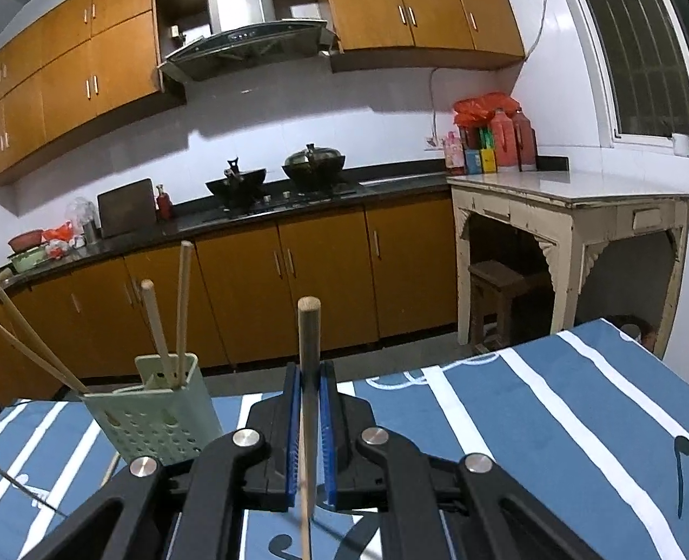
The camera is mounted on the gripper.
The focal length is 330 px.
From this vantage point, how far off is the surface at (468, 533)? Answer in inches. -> 1.9 in
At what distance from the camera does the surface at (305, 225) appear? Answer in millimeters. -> 1418 mm
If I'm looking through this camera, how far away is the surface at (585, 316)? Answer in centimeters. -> 143.7 cm
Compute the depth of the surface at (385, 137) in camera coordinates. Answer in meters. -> 1.883 m
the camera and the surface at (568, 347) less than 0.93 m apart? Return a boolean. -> True
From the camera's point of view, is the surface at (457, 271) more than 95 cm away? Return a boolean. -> True
